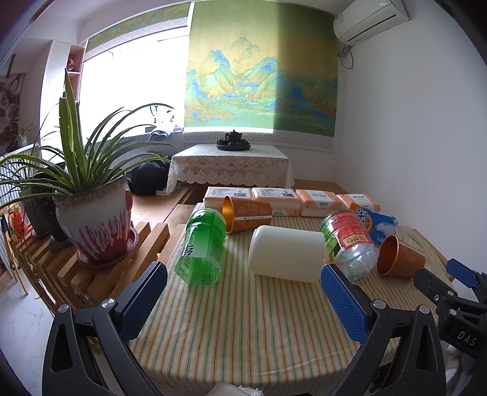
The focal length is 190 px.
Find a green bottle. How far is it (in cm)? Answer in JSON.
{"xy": [202, 247], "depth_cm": 23.6}
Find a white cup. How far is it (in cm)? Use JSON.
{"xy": [286, 254], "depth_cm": 23.3}
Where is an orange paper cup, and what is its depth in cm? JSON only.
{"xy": [400, 257], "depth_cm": 21.7}
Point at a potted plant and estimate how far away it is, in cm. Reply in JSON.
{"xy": [94, 219], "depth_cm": 21.9}
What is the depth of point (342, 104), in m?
1.499
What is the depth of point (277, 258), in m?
0.236
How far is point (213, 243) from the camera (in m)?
0.254
